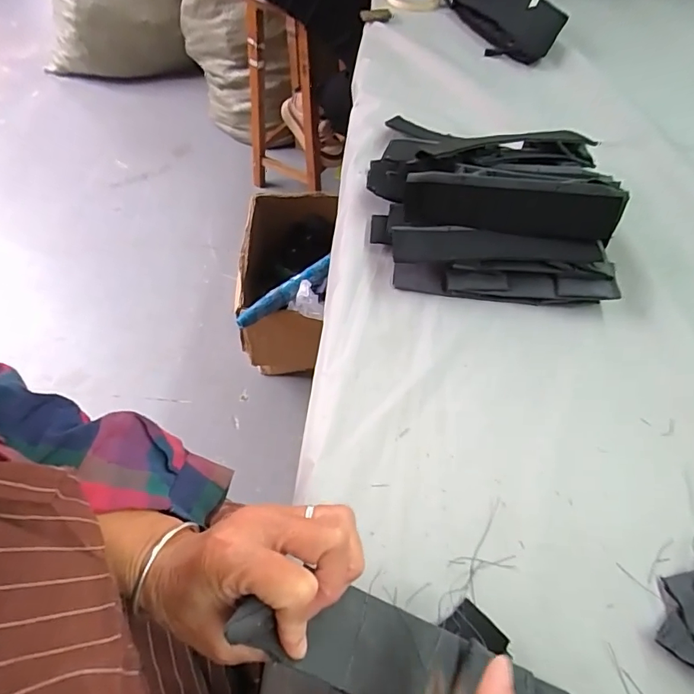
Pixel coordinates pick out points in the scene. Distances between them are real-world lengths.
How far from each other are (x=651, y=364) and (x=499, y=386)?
143mm

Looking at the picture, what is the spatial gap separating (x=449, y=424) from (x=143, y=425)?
0.756 feet

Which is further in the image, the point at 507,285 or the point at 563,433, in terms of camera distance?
the point at 507,285

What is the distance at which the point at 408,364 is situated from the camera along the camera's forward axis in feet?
1.30

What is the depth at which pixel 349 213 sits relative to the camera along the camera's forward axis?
512mm

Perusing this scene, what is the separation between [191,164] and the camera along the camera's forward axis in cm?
175.9

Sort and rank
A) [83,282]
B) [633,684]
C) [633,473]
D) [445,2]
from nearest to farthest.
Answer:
[633,684]
[633,473]
[445,2]
[83,282]

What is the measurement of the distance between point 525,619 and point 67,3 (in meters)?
2.51

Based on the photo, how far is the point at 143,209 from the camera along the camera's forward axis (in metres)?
1.58

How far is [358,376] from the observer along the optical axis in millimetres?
392

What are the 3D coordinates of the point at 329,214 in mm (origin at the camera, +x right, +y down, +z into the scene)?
(-50, -366, 1298)

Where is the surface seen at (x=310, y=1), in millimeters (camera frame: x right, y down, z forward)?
(-85, -803, 1105)

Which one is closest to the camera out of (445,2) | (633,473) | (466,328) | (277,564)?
(277,564)

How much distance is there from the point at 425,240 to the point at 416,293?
50mm

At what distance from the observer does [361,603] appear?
0.803 ft

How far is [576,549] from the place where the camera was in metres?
0.32

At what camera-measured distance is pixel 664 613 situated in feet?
0.98

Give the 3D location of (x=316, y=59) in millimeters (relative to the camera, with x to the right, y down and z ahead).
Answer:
(-81, -756, 1246)

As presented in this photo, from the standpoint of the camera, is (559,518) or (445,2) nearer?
(559,518)

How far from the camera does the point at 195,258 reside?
58.20 inches

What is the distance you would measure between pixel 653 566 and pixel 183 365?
1.18 m

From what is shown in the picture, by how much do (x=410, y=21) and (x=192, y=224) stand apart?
996 mm

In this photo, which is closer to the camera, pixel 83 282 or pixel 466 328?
pixel 466 328
